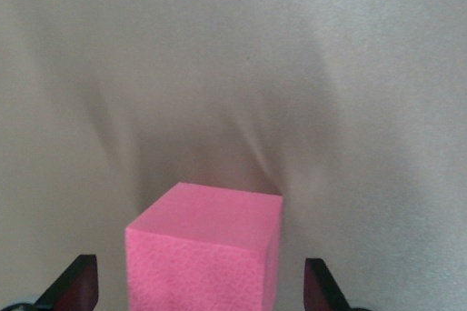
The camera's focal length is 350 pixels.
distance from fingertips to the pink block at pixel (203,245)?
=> It's 1.2 in.
